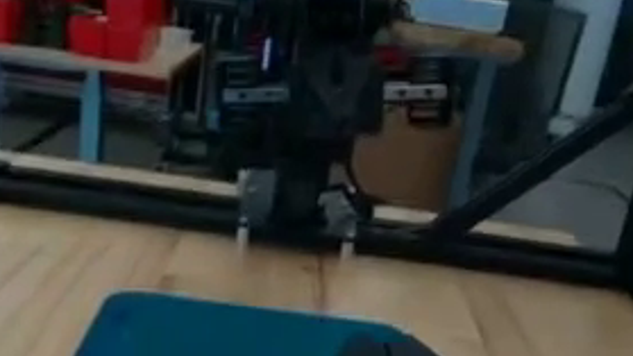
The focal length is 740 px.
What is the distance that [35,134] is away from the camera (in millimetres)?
3781

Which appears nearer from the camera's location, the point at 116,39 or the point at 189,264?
the point at 189,264

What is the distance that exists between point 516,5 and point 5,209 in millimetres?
2438

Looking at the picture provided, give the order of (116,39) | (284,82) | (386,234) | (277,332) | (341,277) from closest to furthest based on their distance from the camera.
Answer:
(277,332), (284,82), (341,277), (386,234), (116,39)

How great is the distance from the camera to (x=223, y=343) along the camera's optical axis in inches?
17.88

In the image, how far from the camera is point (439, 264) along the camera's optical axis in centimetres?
77.7

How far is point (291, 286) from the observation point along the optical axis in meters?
0.665

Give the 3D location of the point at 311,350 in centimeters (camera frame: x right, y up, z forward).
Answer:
(-0.3, -11.0, 45.8)

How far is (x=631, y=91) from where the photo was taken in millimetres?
755

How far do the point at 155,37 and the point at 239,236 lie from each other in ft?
5.833

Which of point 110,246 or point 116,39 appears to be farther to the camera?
point 116,39

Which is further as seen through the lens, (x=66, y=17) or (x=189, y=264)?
(x=66, y=17)

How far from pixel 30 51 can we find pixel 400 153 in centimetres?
118.4

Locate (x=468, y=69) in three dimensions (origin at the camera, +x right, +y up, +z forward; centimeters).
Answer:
(51.1, 36.0, 250.7)

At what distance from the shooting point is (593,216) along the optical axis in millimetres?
3359

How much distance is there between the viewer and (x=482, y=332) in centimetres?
63.0

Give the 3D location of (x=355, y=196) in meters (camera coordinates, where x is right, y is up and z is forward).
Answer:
(0.041, -0.021, 0.785)

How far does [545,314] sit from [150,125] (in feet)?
12.421

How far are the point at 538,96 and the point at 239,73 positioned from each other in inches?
105.56

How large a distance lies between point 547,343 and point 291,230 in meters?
0.278

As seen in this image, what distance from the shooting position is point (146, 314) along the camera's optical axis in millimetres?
448

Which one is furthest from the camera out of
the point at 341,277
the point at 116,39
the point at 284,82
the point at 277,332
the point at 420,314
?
the point at 116,39

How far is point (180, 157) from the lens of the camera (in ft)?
12.601
